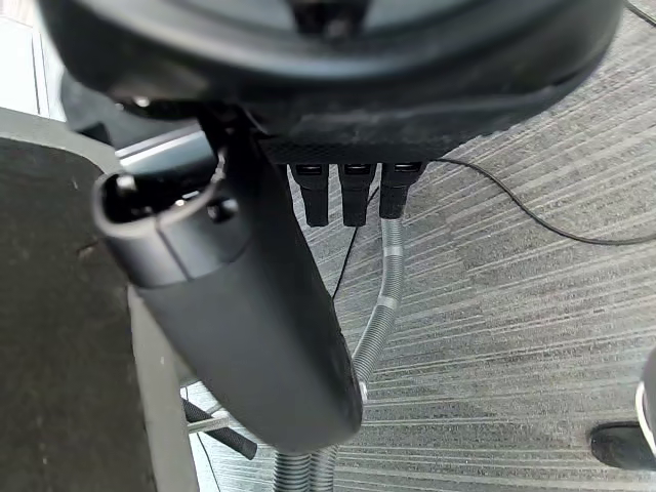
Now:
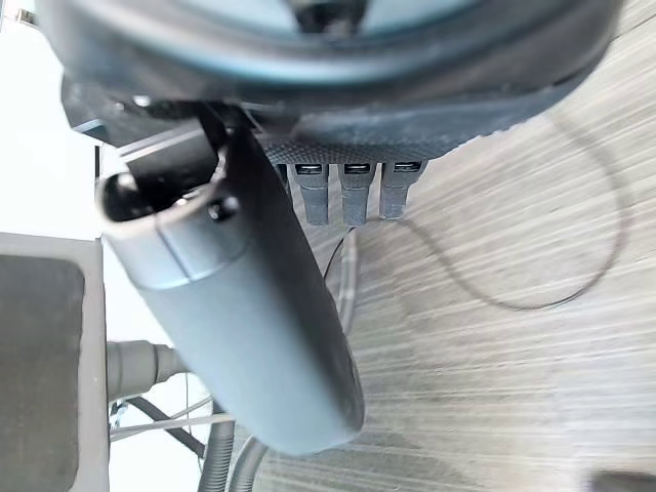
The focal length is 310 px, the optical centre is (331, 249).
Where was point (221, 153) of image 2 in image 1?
on the gripper
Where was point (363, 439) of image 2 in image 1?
[418, 412]
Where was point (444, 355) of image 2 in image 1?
[521, 308]
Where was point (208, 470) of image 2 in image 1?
[289, 472]
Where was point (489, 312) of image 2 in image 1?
[579, 252]
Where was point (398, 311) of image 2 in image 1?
[455, 265]
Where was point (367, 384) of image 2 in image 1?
[420, 352]
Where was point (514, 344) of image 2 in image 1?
[613, 285]
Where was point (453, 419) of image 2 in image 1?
[536, 378]
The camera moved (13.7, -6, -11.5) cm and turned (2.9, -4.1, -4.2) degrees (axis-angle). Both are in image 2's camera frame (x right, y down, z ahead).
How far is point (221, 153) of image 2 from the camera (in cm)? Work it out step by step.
Same point in image 1: it moves with the camera, so can't triangulate
Depth ≈ 5.7 cm
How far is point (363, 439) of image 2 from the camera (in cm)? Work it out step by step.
Same point in image 1: (418, 412)
Lens distortion: small
With the camera's turn undone = (418, 412) rotated by (-2.9, 4.1, 4.2) degrees = (432, 444)
Disparity in x = 432 - 363 = 69 px
Pixels from centre = 432 - 331 = 101 px
Depth = (focal length · move right - pixels from centre · move ahead) / disparity = (310 · 13.7 - 101 · (-11.5)) / 69 = (4247 - (-1161.5)) / 69 = 5408.5 / 69 = 78.4 cm
